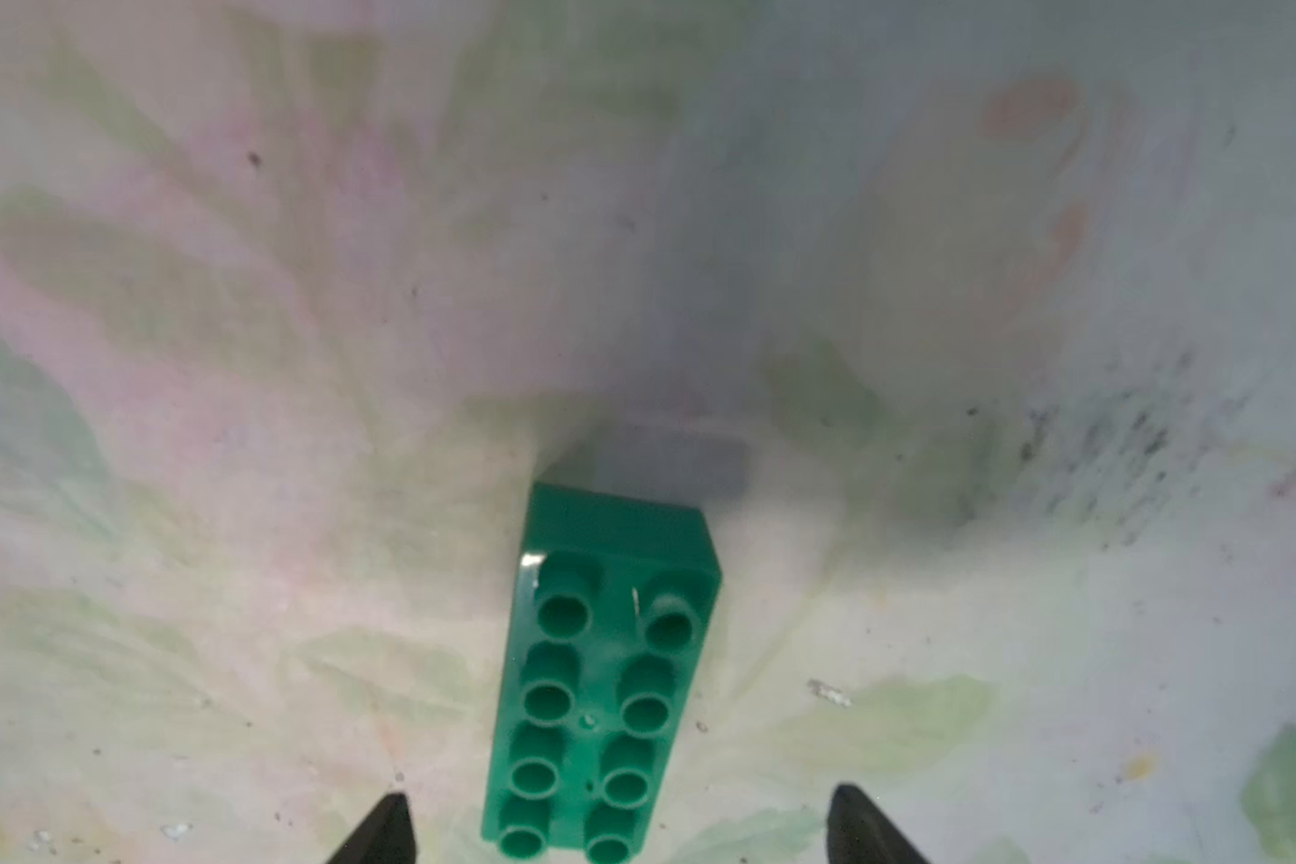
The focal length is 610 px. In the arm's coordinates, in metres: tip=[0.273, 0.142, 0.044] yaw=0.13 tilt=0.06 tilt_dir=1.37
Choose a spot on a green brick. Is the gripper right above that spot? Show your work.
Green brick: at (609, 683)
Going straight down, the gripper lands at: (609, 774)
Error right in the picture ~ 0.000 m
Error up in the picture ~ 0.016 m
Picture right, in the arm's axes = (cos(yaw), sin(yaw)) = (cos(0.13), sin(0.13)) = (0.992, 0.130)
Picture up, in the arm's axes = (-sin(yaw), cos(yaw)) = (-0.130, 0.992)
Move = error right * picture right + error up * picture up = 0.000 * (0.992, 0.130) + 0.016 * (-0.130, 0.992) = (-0.002, 0.016) m
Goal = tip + move = (0.273, 0.142) + (-0.002, 0.016) = (0.271, 0.158) m
Distance to move = sqrt((-0.002)**2 + 0.016**2) = 0.016 m
Lined up (within 0.02 m)? 0.016 < 0.02, so yes
